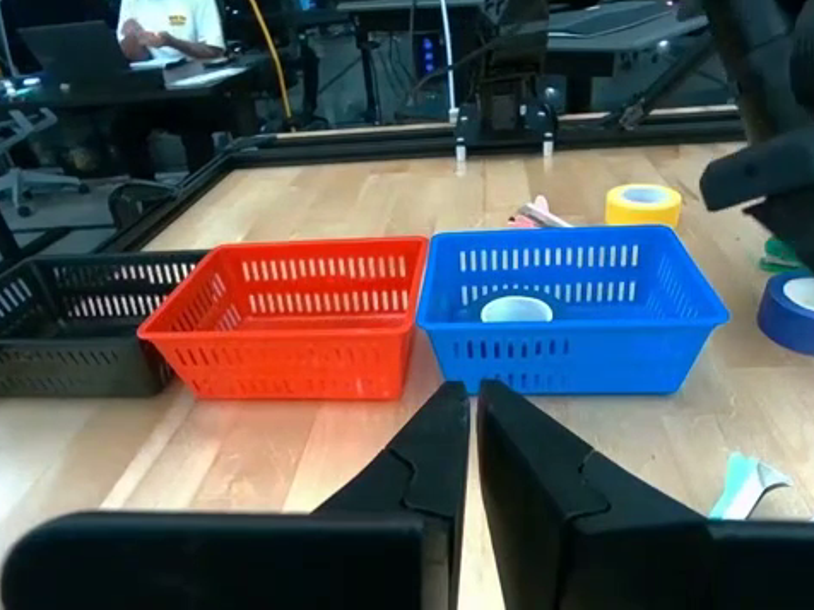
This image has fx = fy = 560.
Query: In photo terms, if a rope tied to the yellow tape roll is pulled rightwards, does the yellow tape roll move away from the centre or toward the centre? Return JSON.
Result: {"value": "away from the centre"}
Query: In the camera view, is neither 'the gripper is left of the yellow tape roll' nor 'the yellow tape roll is right of the gripper' false? Return JSON.
Result: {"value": "yes"}
